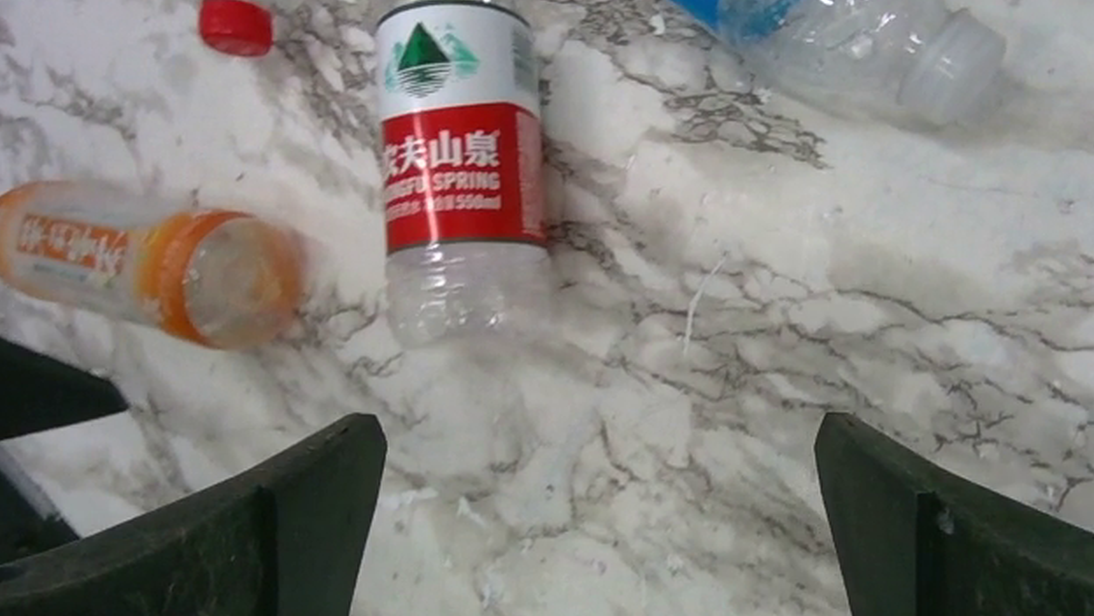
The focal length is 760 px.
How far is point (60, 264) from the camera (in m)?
0.36
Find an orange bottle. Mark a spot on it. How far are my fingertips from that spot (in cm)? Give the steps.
Where the fingertips would meet: at (594, 427), depth ≈ 14.9 cm
Orange bottle: at (193, 271), depth ≈ 32.7 cm
Ahead = object depth − fingertip depth = 32.7 − 14.9 = 17.8 cm
Right of the fingertips ≈ -18.2 cm
Down from the fingertips ≈ -4.5 cm
Total distance = √(ahead² + right² + down²) = √(17.8² + (-18.2)² + (-4.5)²) = 25.9 cm
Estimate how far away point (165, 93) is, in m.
0.43
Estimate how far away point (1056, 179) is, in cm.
25.0
